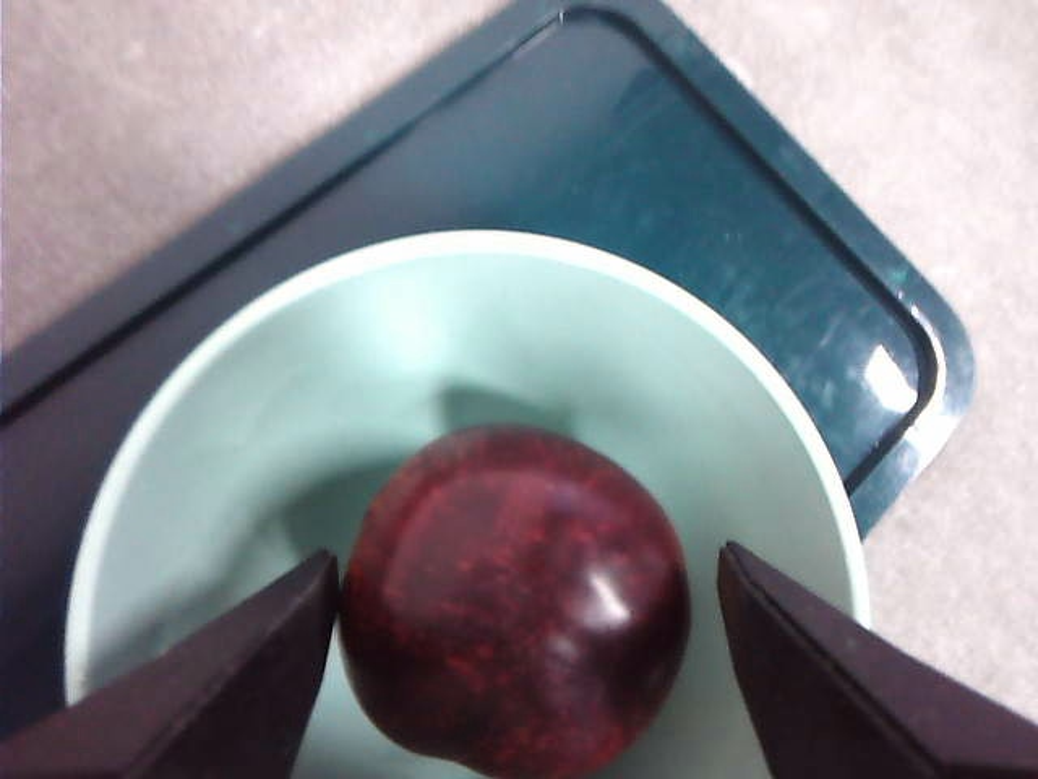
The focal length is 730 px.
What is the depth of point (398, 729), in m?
0.108
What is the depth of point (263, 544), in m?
0.149
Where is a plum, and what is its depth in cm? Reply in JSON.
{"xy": [516, 593], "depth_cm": 10.2}
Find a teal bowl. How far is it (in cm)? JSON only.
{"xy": [229, 422], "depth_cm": 12.5}
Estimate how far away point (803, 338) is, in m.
0.200
